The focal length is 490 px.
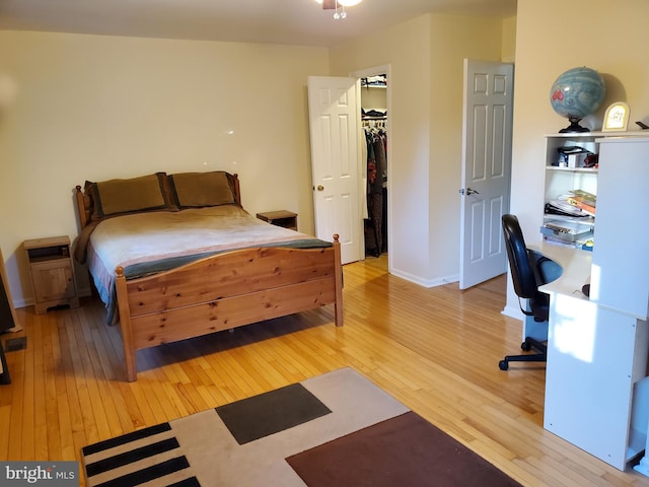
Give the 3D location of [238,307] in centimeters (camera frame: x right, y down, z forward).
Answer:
(-58, 44, 331)

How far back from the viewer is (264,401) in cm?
274

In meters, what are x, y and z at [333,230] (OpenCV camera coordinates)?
(0.09, -0.14, 5.38)

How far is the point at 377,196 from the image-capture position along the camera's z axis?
18.7 feet

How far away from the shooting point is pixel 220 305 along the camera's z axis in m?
3.24

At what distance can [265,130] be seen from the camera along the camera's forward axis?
5.34 meters

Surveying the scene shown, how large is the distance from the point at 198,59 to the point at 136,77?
2.09ft

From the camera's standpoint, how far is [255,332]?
3740 mm

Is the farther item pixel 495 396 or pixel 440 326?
pixel 440 326

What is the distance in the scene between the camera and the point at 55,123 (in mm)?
4367

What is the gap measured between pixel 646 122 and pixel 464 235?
173 cm

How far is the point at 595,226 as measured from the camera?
81.7 inches

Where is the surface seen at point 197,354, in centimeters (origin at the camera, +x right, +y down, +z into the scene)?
(-88, 77, 339)

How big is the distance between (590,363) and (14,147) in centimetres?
461

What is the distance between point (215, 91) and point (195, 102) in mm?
246

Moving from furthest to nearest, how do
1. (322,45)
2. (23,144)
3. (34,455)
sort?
1. (322,45)
2. (23,144)
3. (34,455)

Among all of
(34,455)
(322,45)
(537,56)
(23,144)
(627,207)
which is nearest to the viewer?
(627,207)

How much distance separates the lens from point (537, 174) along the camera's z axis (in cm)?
348

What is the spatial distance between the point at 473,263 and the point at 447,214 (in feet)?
1.70

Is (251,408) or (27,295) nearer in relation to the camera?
(251,408)

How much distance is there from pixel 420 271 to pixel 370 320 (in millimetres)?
1067

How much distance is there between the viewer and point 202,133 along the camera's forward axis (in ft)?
16.5
